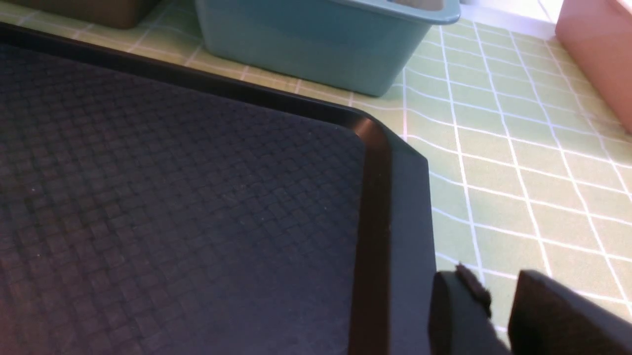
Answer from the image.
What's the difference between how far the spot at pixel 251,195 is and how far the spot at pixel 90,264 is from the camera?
5.3 cm

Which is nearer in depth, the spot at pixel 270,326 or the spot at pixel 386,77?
the spot at pixel 270,326

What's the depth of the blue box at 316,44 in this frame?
36.7 cm

